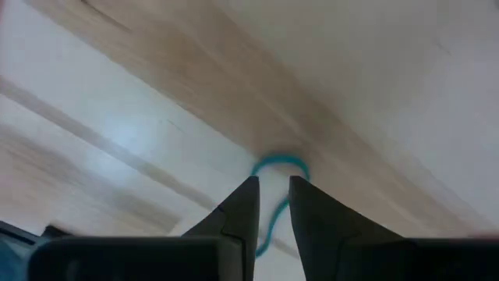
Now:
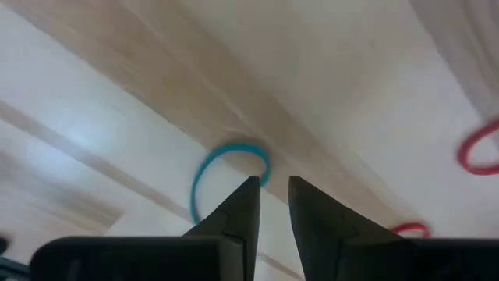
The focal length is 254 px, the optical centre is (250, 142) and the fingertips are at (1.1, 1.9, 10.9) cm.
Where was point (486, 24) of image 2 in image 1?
out of view
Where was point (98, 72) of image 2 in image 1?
[158, 92]
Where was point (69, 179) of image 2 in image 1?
[127, 185]
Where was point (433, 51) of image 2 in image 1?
out of view
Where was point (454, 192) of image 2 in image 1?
out of view
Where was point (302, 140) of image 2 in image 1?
[351, 145]
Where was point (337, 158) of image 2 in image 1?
[391, 162]
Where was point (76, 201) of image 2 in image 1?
[135, 206]
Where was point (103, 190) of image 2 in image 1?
[159, 196]
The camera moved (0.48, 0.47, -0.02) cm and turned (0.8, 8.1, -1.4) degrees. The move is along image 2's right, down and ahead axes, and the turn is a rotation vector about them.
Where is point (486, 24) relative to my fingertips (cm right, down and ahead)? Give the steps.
Same point in image 1: out of view, so can't triangulate
Estimated depth ≈ 8.9 cm
Right of the camera = (x - centre x) × depth / focal length = (486 - 250) × 8.9 / 254 = 8.3 cm
Down from the camera = (y - centre y) × depth / focal length = (24 - 142) × 8.9 / 254 = -4.1 cm
From the fingertips = (right, down, depth) - fingertips = (8.3, -4.1, 8.9) - (1.1, 1.9, 10.9) = (7.2, -6.0, -2.0) cm
Is that point where the fingertips would close? no
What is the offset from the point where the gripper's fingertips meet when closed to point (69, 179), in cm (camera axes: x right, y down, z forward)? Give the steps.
Same point in image 1: (127, 185)
Lens distortion: small
With the camera's turn undone = (127, 185) rotated by (-0.8, -8.1, 1.4) degrees = (77, 189)
Disparity in y = 189 - 179 = 10 px
Pixels from centre = 189 - 142 = 47 px
Depth = (focal length × move down - pixels from centre × move ahead) / disparity = (254 × 0.47 - 47 × (-0.02)) / 10 = (119.38 - (-0.94)) / 10 = 120.32 / 10 = 12.0 cm
Right of the camera ≈ -8.7 cm
Down from the camera ≈ 1.8 cm
From the fingertips = (right, down, depth) - fingertips = (-8.7, 1.8, 12.0) - (1.1, 1.9, 10.9) = (-9.8, -0.1, 1.1) cm
Is that point where the fingertips would close? no
